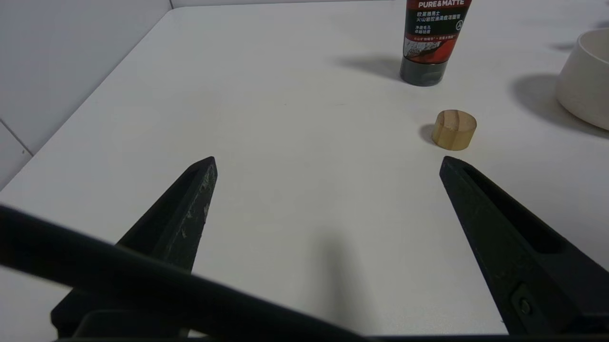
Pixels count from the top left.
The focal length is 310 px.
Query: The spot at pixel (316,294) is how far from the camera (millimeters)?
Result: 179 mm.
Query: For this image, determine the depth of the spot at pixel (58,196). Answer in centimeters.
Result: 24.1 cm.
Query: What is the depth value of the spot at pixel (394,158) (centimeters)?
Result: 25.5 cm.
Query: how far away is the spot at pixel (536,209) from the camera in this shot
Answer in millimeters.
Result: 214 mm.
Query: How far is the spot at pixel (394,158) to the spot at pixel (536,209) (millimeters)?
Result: 104 mm.
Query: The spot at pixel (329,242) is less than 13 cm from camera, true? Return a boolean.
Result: False
